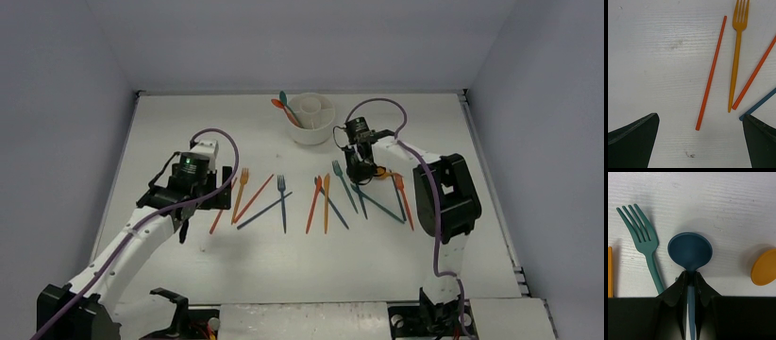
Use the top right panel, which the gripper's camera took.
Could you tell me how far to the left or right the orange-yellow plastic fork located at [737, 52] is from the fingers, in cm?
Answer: 5.2 to the right
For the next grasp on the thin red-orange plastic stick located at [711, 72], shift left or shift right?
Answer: right
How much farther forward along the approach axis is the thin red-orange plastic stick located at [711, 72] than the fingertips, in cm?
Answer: 11.2
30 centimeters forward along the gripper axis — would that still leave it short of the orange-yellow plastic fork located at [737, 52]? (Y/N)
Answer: N
